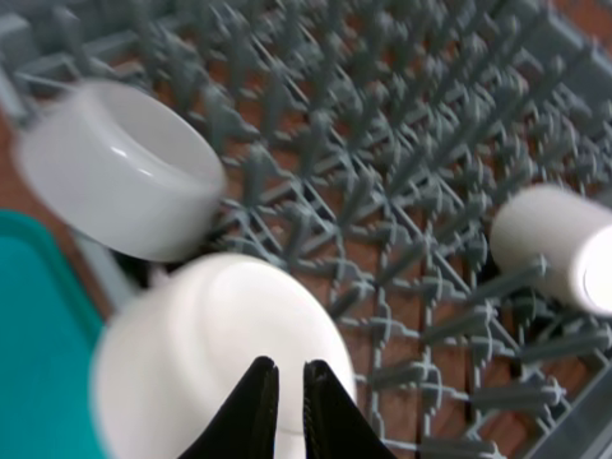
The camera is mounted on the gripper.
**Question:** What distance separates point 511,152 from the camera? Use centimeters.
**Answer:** Around 38.3 centimeters

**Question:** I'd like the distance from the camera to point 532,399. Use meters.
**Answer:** Around 0.237 meters

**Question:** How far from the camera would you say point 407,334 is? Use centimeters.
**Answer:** Around 30.9 centimeters

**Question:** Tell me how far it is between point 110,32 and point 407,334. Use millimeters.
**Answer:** Around 355 millimeters

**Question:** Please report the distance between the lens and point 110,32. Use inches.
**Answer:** Around 14.0 inches

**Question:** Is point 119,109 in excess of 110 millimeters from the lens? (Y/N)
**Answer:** Y

